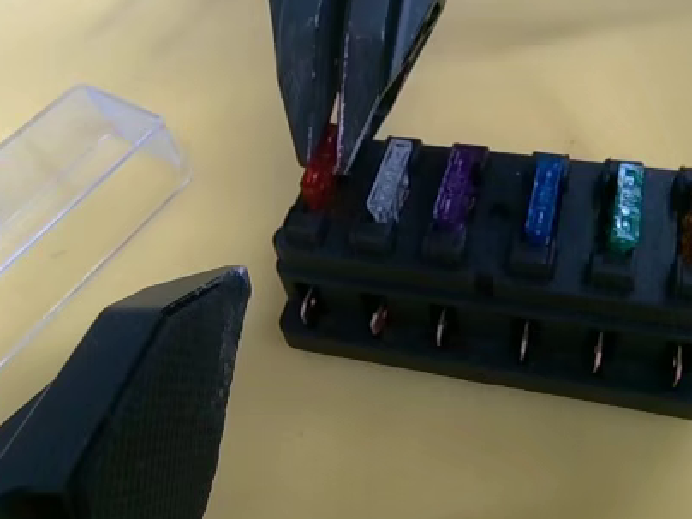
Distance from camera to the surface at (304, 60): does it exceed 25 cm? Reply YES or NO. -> NO
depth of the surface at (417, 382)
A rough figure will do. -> about 16 cm
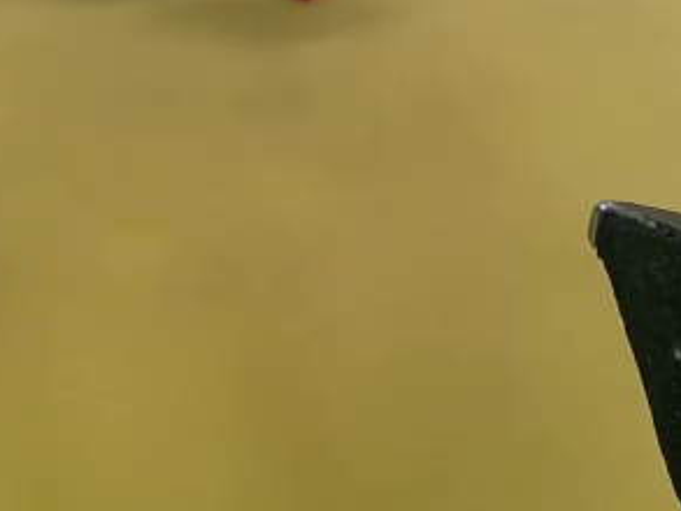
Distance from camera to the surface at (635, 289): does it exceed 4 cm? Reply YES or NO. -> YES
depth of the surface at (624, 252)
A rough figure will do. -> about 10 cm
